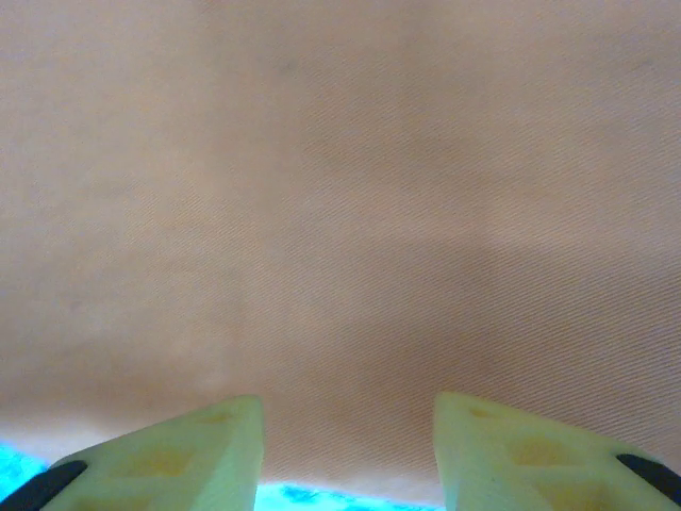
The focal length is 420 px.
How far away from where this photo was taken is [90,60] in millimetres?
186

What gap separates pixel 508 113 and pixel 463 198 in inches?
1.27

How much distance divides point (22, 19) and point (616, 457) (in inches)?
10.64

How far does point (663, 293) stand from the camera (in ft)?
0.456

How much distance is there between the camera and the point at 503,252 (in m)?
0.151

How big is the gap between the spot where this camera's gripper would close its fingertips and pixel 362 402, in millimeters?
94

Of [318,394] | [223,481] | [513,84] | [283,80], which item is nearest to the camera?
[223,481]

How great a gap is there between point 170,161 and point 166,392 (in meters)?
0.118

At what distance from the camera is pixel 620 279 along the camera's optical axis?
0.142 m

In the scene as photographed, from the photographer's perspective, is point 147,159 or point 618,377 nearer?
point 618,377

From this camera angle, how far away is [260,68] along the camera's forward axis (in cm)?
16.3

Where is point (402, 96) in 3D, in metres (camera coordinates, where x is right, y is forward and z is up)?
(0.021, 0.150, 0.057)

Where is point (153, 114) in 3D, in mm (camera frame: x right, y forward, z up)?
(-84, 182, 62)

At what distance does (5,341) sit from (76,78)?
0.537 feet

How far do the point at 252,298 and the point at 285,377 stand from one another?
4.0 cm

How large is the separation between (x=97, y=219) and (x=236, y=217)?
0.260 feet

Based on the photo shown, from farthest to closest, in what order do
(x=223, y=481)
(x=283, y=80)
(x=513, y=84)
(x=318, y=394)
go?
1. (x=318, y=394)
2. (x=283, y=80)
3. (x=513, y=84)
4. (x=223, y=481)

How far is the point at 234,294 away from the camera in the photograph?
19.0cm

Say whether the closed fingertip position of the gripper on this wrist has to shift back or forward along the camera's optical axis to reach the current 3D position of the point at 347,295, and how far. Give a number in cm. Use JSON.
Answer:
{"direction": "forward", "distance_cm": 8.0}

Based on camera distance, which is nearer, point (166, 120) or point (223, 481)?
point (223, 481)

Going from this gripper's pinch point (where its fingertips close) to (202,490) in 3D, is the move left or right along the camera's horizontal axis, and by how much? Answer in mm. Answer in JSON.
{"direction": "left", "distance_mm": 21}

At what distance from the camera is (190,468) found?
0.062m

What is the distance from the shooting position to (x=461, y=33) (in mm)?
140

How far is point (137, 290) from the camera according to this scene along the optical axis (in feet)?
0.676

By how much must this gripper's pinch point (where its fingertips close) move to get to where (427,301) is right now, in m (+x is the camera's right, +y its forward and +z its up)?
(0.032, 0.070, 0.017)

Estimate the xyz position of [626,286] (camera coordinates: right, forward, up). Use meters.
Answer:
(0.097, 0.142, -0.011)

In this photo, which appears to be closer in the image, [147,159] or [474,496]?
[474,496]
